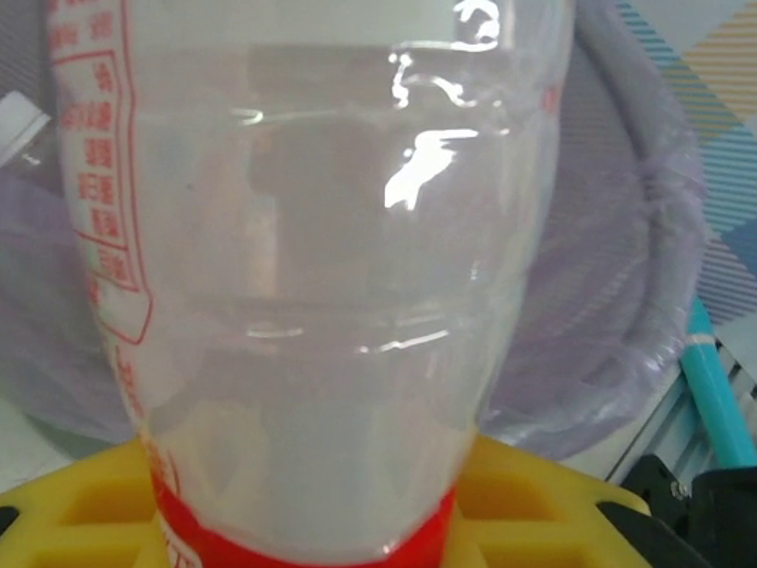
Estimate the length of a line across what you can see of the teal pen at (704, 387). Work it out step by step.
True size ≈ 3.8 cm
Edges: (690, 393), (729, 379)
Apparent size = √((729 − 690)² + (393 − 379)²) = 41 px
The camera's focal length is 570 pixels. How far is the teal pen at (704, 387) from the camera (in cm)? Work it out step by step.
Depth = focal length × true size ÷ apparent size = 570 × 3.8 ÷ 41 = 52.8 cm
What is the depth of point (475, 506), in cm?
7.0
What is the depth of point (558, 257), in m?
0.214
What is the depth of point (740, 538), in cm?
34.3
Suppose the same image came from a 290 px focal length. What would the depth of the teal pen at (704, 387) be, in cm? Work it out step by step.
Depth = focal length × true size ÷ apparent size = 290 × 3.8 ÷ 41 = 26.9 cm
